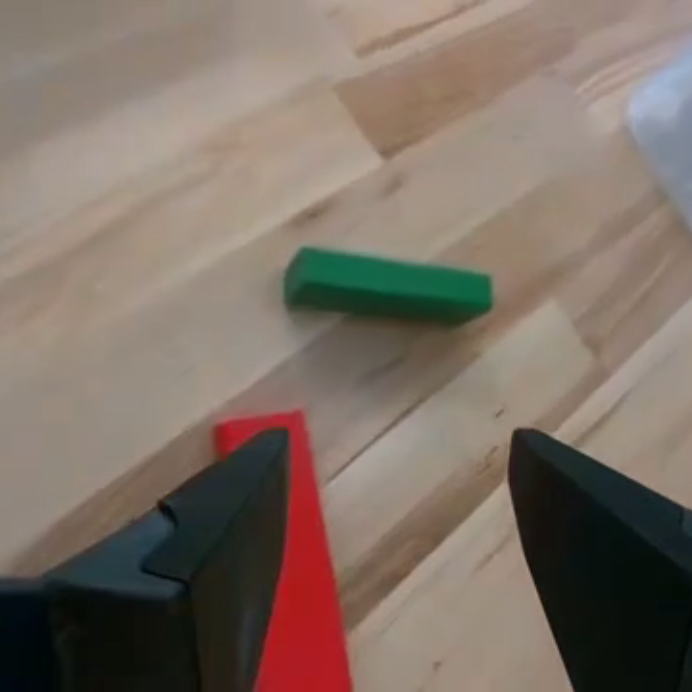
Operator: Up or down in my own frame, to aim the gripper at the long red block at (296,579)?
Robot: down
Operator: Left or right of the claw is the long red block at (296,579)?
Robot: left
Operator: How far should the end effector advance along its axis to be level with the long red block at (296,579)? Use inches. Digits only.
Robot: 2.5
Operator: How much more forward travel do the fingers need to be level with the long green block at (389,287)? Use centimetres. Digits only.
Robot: 11.4
